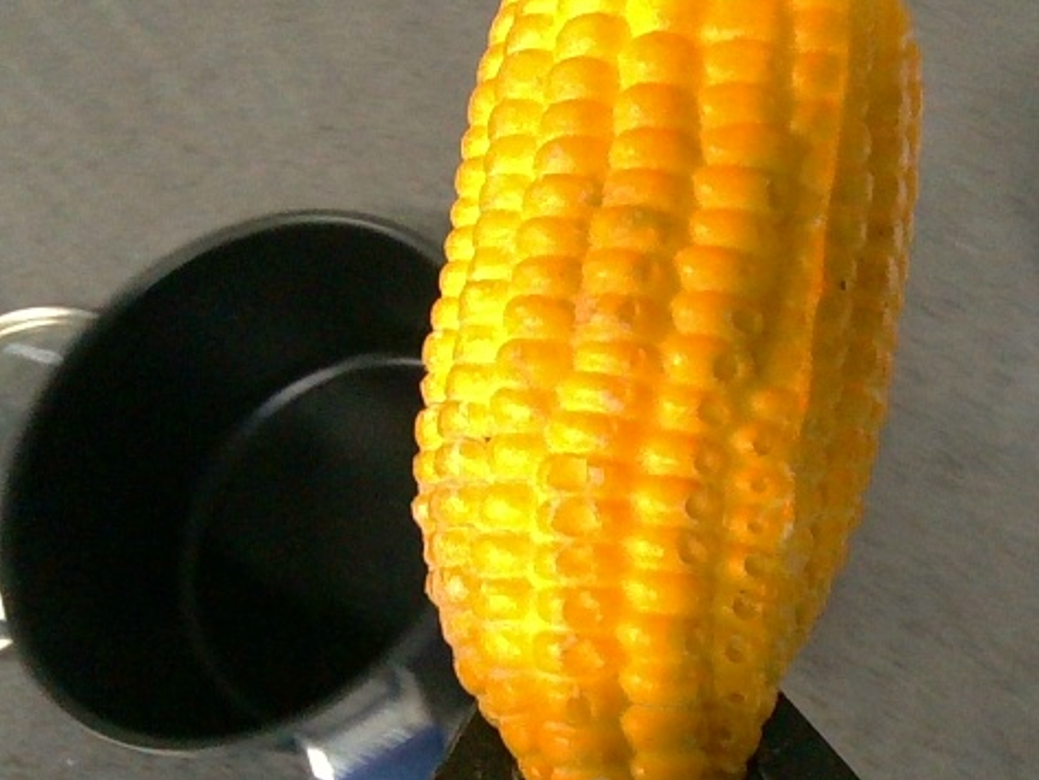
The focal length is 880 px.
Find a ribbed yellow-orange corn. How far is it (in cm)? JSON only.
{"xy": [671, 286], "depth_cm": 7.5}
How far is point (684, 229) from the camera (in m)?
0.08
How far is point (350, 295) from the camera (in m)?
0.32
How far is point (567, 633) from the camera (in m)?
0.07
